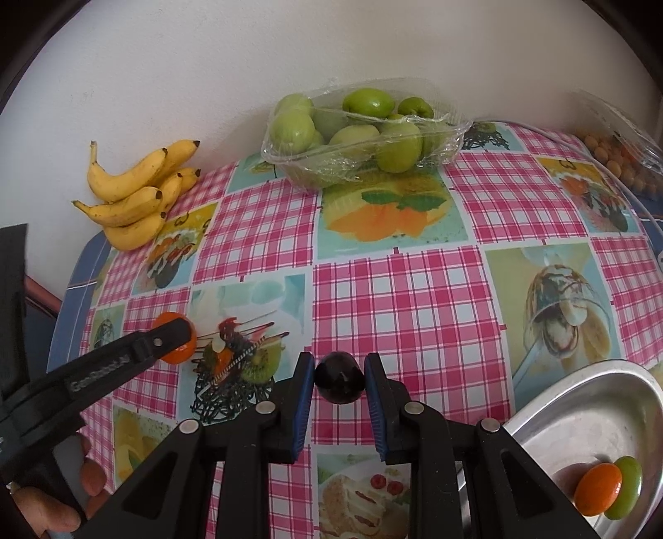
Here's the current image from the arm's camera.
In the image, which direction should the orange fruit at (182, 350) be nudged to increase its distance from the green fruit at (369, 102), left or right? left
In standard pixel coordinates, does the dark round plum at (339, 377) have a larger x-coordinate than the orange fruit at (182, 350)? yes
